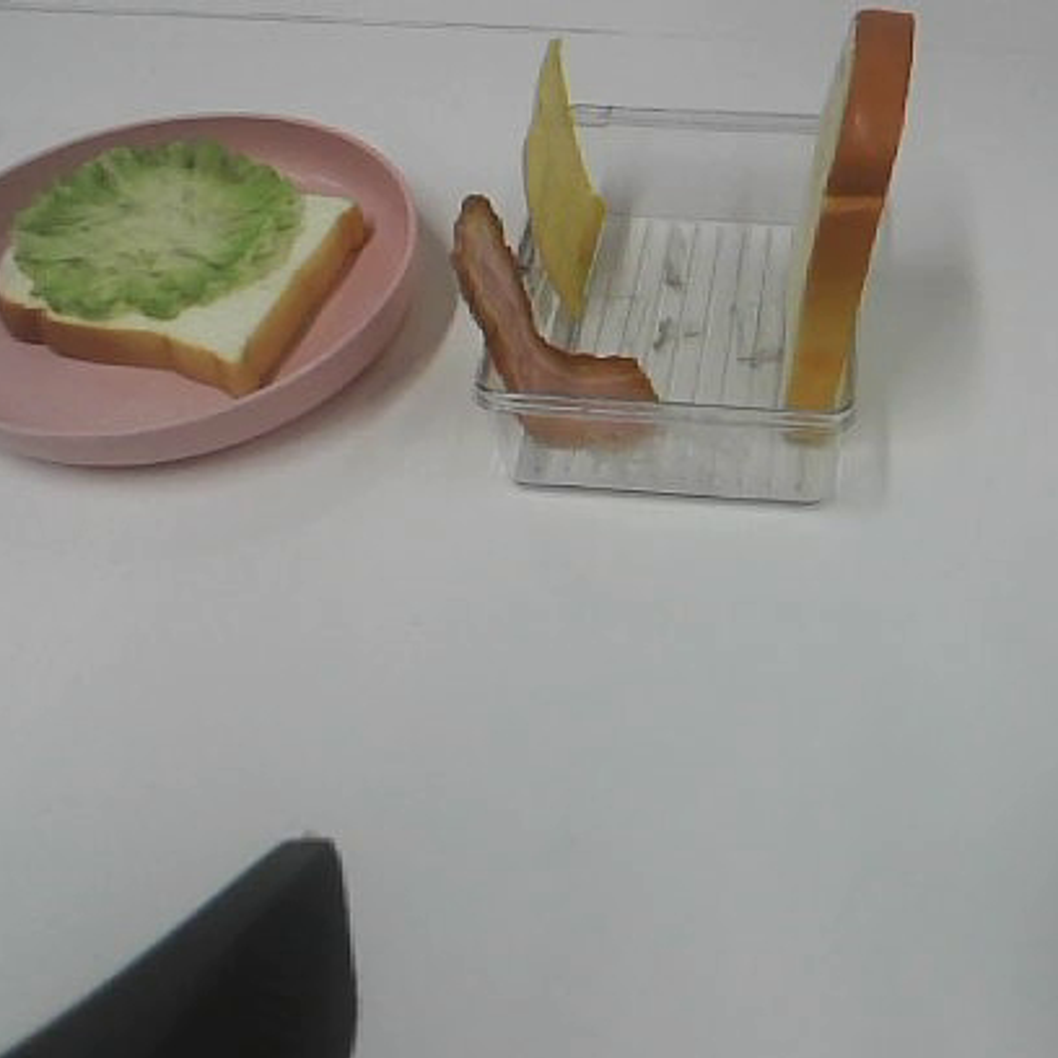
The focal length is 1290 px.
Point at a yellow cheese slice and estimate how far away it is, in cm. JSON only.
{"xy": [566, 206], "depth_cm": 53.7}
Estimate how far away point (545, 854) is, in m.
0.386
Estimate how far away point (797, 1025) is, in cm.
35.2
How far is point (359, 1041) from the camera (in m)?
0.353
